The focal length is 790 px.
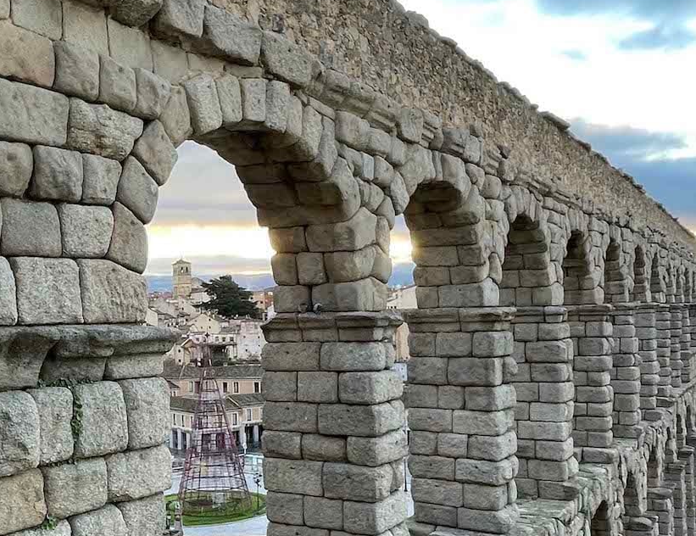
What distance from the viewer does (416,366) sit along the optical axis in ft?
28.9

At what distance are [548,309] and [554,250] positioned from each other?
91 cm

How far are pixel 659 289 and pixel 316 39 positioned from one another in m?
16.6

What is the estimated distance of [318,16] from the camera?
6.25m

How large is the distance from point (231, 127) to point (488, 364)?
4.31 meters

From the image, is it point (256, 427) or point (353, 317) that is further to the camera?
point (256, 427)

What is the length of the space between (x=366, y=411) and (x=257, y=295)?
61124 mm

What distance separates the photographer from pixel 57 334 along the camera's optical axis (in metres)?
3.46

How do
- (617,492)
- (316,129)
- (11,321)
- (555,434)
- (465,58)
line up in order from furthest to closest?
(617,492) > (555,434) > (465,58) > (316,129) > (11,321)

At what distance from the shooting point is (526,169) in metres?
10.5

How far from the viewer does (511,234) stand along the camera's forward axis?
10829mm

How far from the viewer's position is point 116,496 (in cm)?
380

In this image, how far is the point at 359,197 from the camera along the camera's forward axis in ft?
21.5

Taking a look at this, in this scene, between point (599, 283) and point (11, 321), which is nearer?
point (11, 321)

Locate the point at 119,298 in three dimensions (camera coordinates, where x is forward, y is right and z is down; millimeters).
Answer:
(4011, -1186, 159)

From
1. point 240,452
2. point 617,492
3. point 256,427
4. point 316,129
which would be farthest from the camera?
point 256,427

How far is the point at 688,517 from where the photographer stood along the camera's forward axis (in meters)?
20.3

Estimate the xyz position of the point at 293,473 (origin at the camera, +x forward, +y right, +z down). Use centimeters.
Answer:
(654, -45, 173)

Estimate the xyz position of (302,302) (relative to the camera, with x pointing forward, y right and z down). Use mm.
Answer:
(6660, -389, 292)

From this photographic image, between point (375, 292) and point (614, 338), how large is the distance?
32.2 feet

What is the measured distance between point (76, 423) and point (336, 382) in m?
3.07

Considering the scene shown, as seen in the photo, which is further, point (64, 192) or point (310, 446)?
point (310, 446)

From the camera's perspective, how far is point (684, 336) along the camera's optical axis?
2213 cm
